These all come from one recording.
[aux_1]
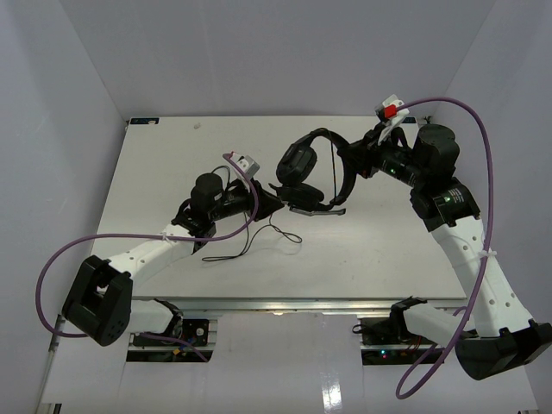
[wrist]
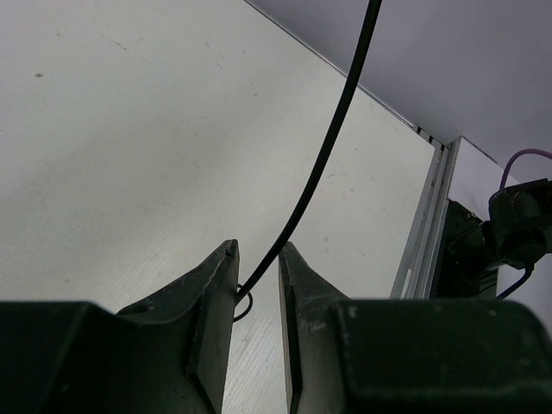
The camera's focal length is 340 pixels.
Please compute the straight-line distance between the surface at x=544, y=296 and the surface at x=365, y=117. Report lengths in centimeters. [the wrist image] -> Around 41.4 cm.
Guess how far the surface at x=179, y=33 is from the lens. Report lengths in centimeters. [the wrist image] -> That's 49.5 cm.
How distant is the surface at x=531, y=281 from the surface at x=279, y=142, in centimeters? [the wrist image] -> It comes to 47.6 cm.
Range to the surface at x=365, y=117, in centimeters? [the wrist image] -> About 58.3 cm from the camera.
